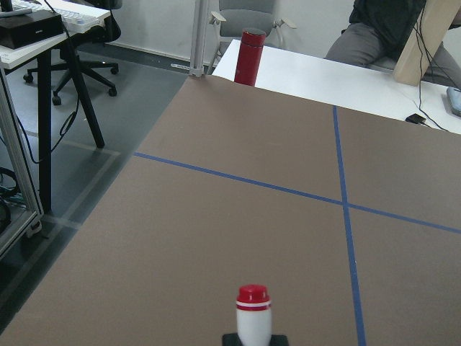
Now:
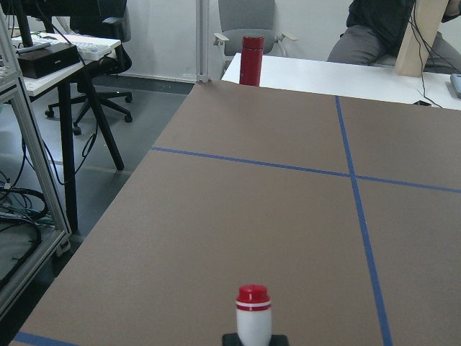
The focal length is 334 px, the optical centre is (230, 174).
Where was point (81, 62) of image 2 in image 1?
[64, 33]
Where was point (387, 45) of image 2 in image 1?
[387, 48]
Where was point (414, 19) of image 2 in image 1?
[420, 27]
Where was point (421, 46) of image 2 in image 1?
[422, 55]
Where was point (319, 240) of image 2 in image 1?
[306, 280]
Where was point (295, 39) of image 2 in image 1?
[294, 27]
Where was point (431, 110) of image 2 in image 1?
[428, 132]
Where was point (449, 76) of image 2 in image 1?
[445, 88]
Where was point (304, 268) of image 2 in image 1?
[288, 314]
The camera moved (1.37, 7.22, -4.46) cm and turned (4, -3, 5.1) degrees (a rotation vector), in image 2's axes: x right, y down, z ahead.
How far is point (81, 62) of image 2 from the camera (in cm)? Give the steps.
In image 1: (64, 33)
Lens distortion: small
Corrected for the turn = (64, 33) rotated by (-4, 3, -5.1) degrees = (79, 76)
Parallax in y = 76 - 62 = 14 px
Pixels from centre = 76 - 174 = -98 px
Depth = (focal length * move down - pixels from centre * move ahead) / parallax = (334 * 7.22 - (-98) * (-4.46)) / 14 = (2411.48 - 437.08) / 14 = 1974.4 / 14 = 141.0 cm
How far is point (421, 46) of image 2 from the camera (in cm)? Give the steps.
In image 1: (422, 55)
Lens distortion: small
Corrected for the turn = (422, 55) rotated by (-4, 3, -5.1) degrees = (430, 60)
Parallax in y = 60 - 46 = 14 px
Pixels from centre = 60 - 174 = -114 px
Depth = (focal length * move down - pixels from centre * move ahead) / parallax = (334 * 7.22 - (-114) * (-4.46)) / 14 = (2411.48 - 508.44) / 14 = 1903.04 / 14 = 135.9 cm
